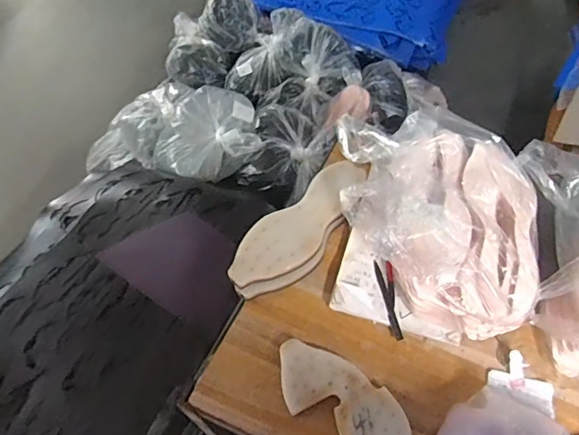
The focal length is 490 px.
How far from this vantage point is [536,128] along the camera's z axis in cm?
169.0

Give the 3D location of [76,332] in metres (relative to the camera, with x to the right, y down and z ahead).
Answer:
(-0.437, 0.237, 1.055)

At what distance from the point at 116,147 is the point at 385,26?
3.555ft

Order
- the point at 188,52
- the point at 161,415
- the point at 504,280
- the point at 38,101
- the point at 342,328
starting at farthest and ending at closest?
the point at 38,101 → the point at 188,52 → the point at 161,415 → the point at 342,328 → the point at 504,280

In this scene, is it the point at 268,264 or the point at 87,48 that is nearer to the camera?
the point at 268,264

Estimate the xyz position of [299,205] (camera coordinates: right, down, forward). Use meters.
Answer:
(0.018, -0.020, 0.806)

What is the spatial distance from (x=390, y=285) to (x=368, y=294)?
1.58 inches

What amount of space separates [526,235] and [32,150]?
203.8cm

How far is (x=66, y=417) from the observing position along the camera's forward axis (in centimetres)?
98.0

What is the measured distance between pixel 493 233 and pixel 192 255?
26.87 inches

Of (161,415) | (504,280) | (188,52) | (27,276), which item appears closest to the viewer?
(504,280)

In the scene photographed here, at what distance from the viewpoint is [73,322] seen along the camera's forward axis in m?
1.06

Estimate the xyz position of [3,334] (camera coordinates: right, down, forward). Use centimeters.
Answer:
(-58.2, 23.9, 105.7)

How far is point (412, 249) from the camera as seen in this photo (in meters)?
0.67

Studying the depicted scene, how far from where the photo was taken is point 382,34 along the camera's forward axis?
6.187 ft

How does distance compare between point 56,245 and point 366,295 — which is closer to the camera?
point 366,295

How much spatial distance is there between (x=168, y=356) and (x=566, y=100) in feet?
4.15

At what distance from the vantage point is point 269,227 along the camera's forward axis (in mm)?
797

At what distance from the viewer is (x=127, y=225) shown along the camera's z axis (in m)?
1.21

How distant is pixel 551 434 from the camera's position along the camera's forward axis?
1.961ft

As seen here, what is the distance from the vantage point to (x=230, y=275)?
76.0 centimetres

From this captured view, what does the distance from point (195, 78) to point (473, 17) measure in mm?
1227

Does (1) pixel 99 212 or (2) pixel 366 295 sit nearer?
(2) pixel 366 295
